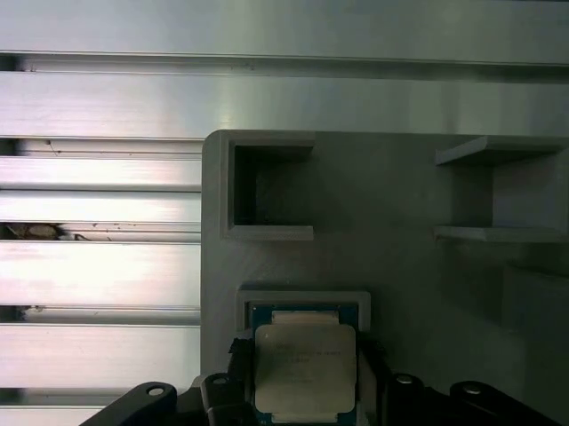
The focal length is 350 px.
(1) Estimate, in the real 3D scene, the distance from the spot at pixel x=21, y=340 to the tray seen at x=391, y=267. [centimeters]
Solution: 17.8
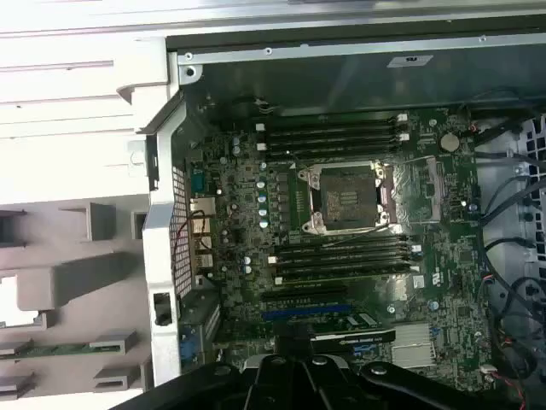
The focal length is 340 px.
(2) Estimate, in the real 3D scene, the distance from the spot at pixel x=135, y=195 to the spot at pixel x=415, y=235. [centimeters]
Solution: 30.7
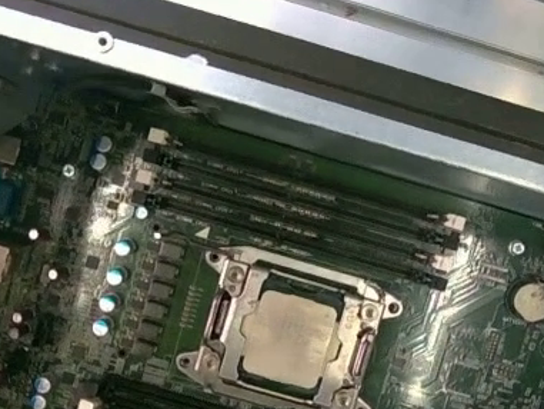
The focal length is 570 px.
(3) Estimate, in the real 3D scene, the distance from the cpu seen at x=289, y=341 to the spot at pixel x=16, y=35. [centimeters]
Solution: 19.7
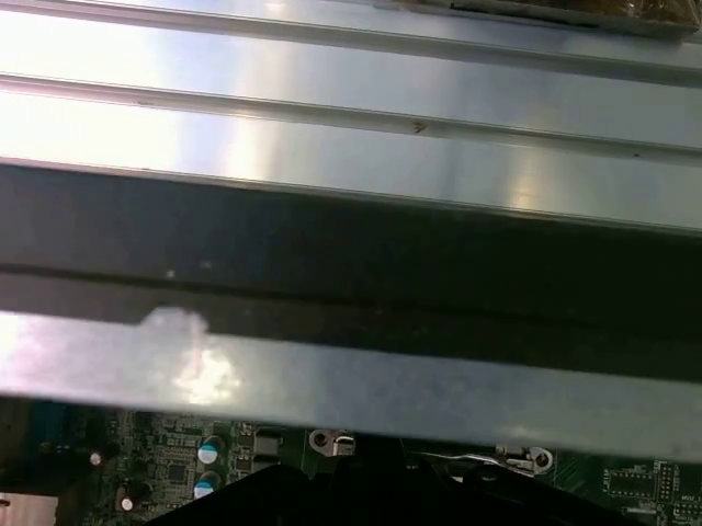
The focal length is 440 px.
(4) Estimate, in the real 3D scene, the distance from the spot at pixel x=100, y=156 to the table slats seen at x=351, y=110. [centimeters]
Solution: 12.7
